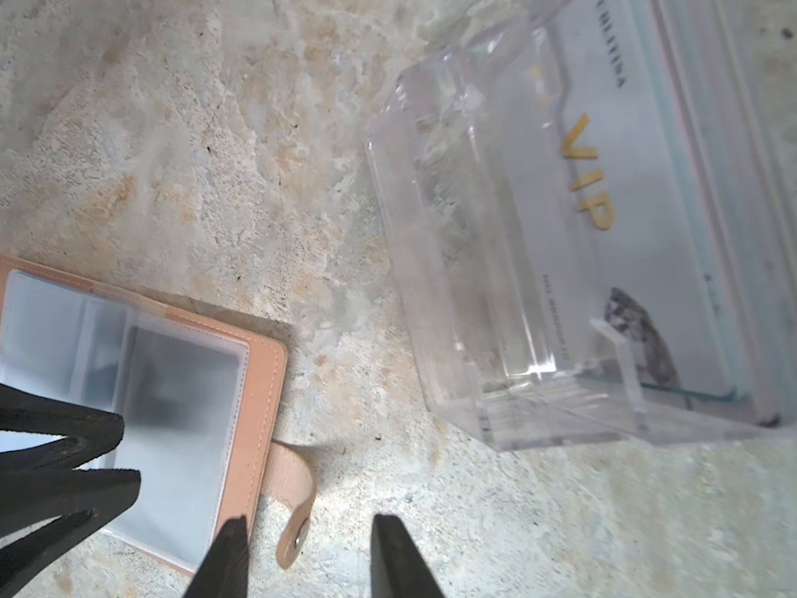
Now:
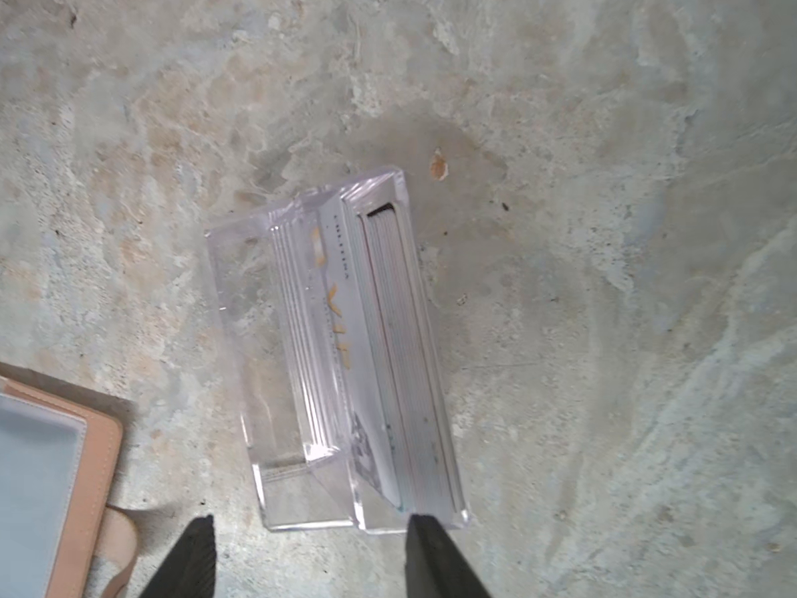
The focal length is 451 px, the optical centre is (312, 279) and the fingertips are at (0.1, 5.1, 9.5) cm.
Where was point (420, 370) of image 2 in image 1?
[756, 193]
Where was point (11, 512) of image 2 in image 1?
[177, 445]
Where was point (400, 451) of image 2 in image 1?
[728, 312]
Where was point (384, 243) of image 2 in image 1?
[688, 17]
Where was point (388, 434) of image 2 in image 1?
[707, 288]
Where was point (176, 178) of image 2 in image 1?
[333, 70]
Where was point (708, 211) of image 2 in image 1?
out of view
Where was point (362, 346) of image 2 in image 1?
[656, 170]
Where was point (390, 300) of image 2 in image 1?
[701, 95]
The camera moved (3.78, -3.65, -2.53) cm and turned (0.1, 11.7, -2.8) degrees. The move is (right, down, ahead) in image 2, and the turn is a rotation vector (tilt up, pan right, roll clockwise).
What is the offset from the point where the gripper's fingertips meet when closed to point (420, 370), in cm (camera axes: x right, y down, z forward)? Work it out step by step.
Match in image 1: (756, 193)
Lens distortion: small
Corrected for the turn = (756, 193) rotated by (-0.1, -11.7, 2.8) degrees = (606, 223)
Disparity in x = 606 - 420 = 186 px
Pixels from centre = 606 - 312 = 294 px
Depth = (focal length * move right - pixels from centre * move ahead) / disparity = (451 * 3.78 - 294 * (-2.53)) / 186 = (1704.78 - (-743.82)) / 186 = 2448.6 / 186 = 13.2 cm
Right of the camera ≈ 3.2 cm
Down from the camera ≈ 2.5 cm
Offset = (right, down, depth) - fingertips = (3.2, 2.5, 13.2) - (0.1, 5.1, 9.5) = (3.1, -2.6, 3.7) cm
Between the fingers? no
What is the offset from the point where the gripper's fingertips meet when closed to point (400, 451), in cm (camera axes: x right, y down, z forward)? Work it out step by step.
Match in image 1: (728, 312)
Lens distortion: small
Corrected for the turn = (728, 312) rotated by (-0.1, -11.7, 2.8) degrees = (581, 323)
Disparity in x = 581 - 400 = 181 px
Pixels from centre = 581 - 312 = 269 px
Depth = (focal length * move right - pixels from centre * move ahead) / disparity = (451 * 3.78 - 269 * (-2.53)) / 181 = (1704.78 - (-680.57)) / 181 = 2385.35 / 181 = 13.2 cm
Right of the camera ≈ 2.6 cm
Down from the camera ≈ 4.6 cm
Offset = (right, down, depth) - fingertips = (2.6, 4.6, 13.2) - (0.1, 5.1, 9.5) = (2.5, -0.5, 3.7) cm
Between the fingers? no
